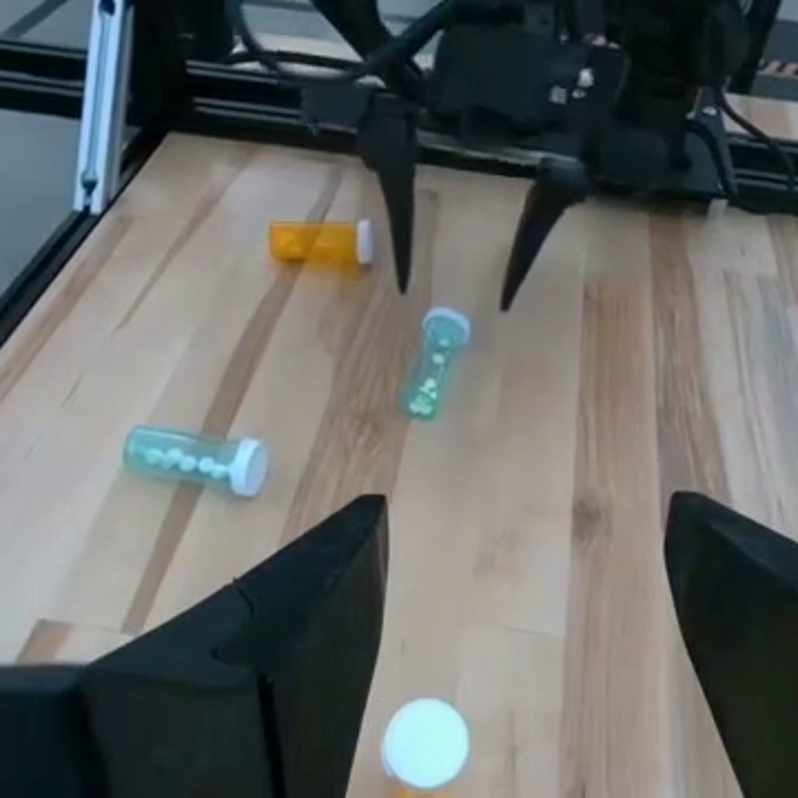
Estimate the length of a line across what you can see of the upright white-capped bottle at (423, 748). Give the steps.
Actual span ≈ 2.7 cm
Edges: (382, 748), (468, 748)
Apparent span = 468 - 382 = 86 px
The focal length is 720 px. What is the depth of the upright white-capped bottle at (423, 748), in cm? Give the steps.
Depth = focal length * actual span / apparent span = 720 * 2.7 / 86 = 22.6 cm
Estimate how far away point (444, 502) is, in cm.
34.9
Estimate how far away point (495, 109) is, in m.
0.319
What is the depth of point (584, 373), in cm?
41.1
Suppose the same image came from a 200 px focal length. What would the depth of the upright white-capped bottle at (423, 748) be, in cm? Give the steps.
Depth = focal length * actual span / apparent span = 200 * 2.7 / 86 = 6.3 cm
